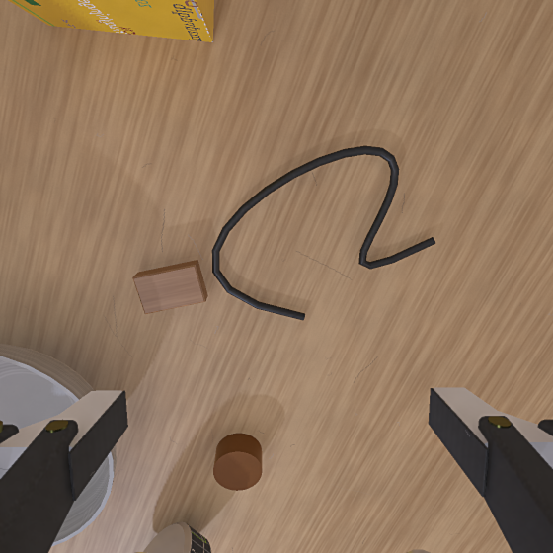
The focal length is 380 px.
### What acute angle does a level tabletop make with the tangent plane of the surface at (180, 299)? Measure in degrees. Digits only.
0

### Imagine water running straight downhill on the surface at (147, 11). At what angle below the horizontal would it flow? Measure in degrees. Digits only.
90

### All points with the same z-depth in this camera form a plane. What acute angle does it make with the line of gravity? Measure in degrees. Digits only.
72

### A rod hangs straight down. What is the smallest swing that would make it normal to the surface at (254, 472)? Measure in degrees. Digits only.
0

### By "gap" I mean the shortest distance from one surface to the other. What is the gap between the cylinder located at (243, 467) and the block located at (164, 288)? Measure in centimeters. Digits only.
13.7

